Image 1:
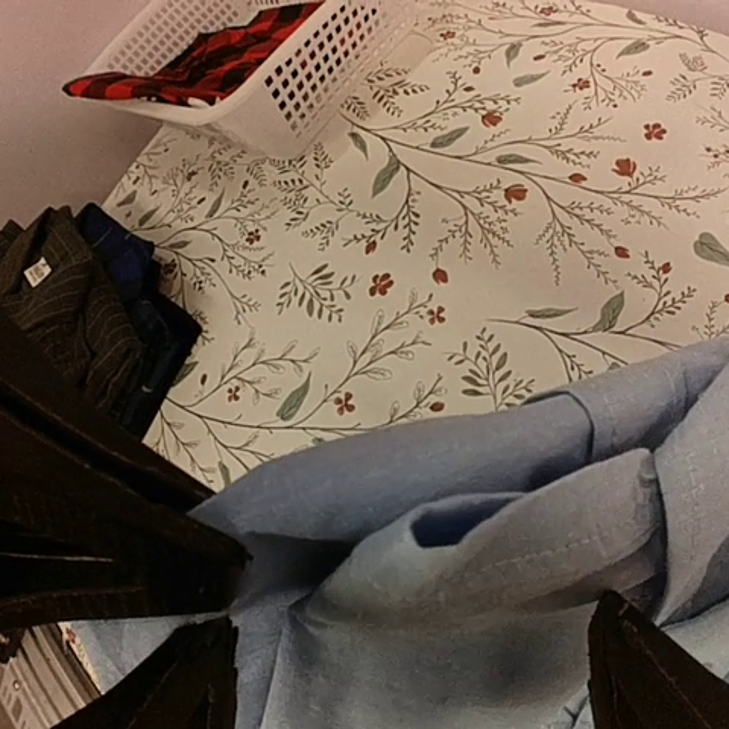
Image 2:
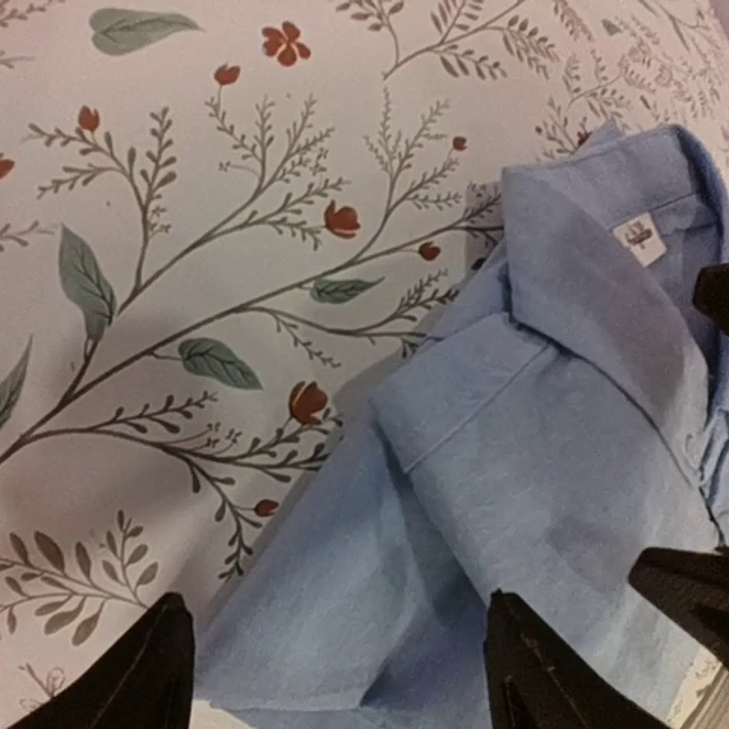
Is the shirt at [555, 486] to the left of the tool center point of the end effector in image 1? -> no
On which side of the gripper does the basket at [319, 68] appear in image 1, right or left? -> left
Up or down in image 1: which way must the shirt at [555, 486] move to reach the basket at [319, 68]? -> up
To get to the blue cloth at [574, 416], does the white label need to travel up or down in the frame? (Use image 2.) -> down
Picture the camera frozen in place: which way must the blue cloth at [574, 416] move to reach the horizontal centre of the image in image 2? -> left
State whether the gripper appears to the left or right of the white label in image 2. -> left
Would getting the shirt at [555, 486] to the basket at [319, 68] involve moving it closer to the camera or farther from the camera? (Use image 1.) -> farther
